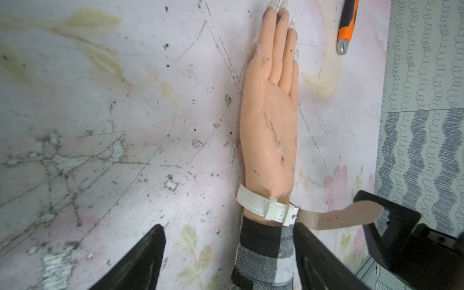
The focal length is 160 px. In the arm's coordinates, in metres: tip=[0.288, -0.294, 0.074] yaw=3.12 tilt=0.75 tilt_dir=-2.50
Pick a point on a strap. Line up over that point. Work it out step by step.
Strap: pixel (278, 212)
Spot straight below the gripper: (190, 201)
Error right in the image ≈ 0.061 m
Error up in the image ≈ -0.009 m
Image right, in the arm's axes = (cos(yaw), sin(yaw)) = (cos(3.12), sin(3.12)) = (-1.000, 0.022)
Image up, in the arm's axes = (-sin(yaw), cos(yaw)) = (-0.022, -1.000)
Move = error right × image right + error up × image up = 0.061 × (-1.000, 0.022) + (-0.009) × (-0.022, -1.000) = (-0.061, 0.010) m
New position = tip + move = (0.288, -0.294) + (-0.061, 0.010) = (0.227, -0.284) m
Length of the move = √((-0.061)² + 0.010²) = 0.062 m
Already lined up (within 0.02 m)? 0.062 ≥ 0.02, so no
